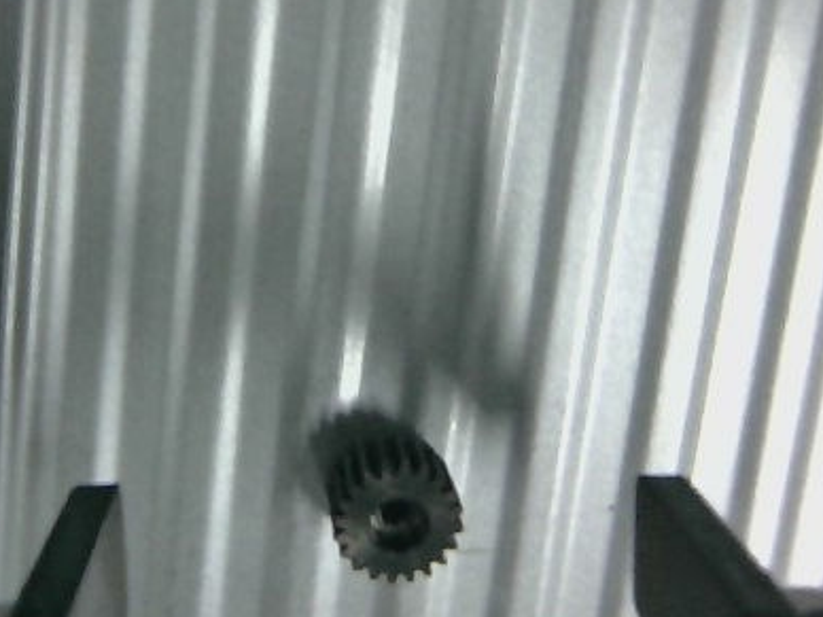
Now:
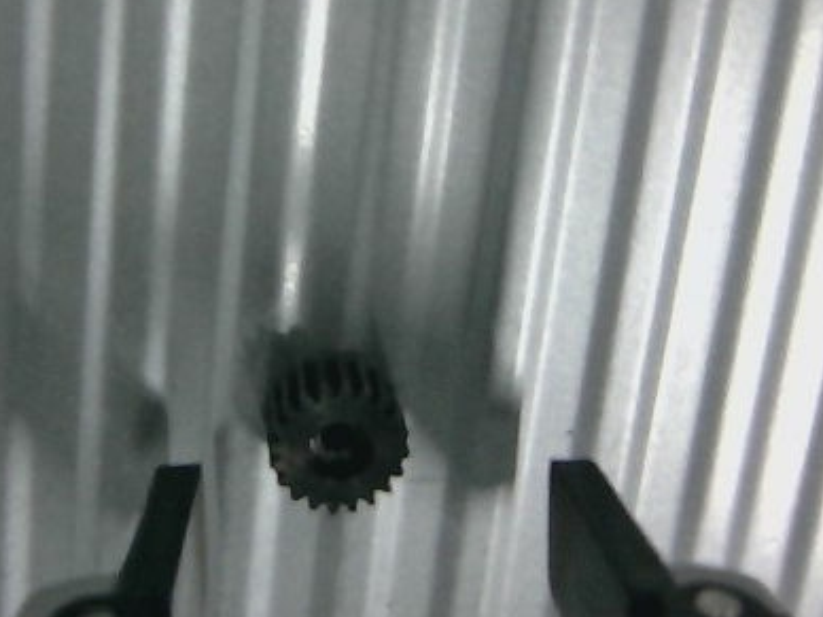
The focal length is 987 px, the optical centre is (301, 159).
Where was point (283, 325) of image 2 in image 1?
[345, 407]
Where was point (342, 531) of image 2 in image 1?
[398, 599]
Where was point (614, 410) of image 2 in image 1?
hidden
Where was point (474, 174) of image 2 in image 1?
[522, 270]
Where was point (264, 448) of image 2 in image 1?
[327, 521]
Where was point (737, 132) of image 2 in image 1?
[764, 232]
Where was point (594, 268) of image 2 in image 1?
[634, 356]
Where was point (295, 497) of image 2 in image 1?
[356, 567]
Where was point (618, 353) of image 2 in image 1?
[656, 435]
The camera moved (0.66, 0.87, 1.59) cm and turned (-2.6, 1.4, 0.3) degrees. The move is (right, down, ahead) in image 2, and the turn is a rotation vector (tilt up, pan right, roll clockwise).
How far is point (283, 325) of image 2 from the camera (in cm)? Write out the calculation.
Match in image 1: (345, 407)
Lens distortion: small
Without the rotation = (345, 407) rotated by (2.6, -1.4, -0.3) degrees = (322, 360)
Shift in x = 322 - 283 = 39 px
Pixels from centre = 322 - 301 = 21 px
Depth = (focal length · move right - pixels from centre · move ahead) / shift = (987 · 0.66 - 21 · 1.59) / 39 = (651.42 - 33.39) / 39 = 618.03 / 39 = 15.8 cm
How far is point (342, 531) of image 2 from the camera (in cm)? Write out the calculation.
Match in image 1: (398, 599)
Lens distortion: small
Without the rotation = (398, 599) rotated by (2.6, -1.4, -0.3) degrees = (374, 545)
Shift in x = 374 - 342 = 32 px
Pixels from centre = 374 - 301 = 73 px
Depth = (focal length · move right - pixels from centre · move ahead) / shift = (987 · 0.66 - 73 · 1.59) / 32 = (651.42 - 116.07) / 32 = 535.35 / 32 = 16.7 cm
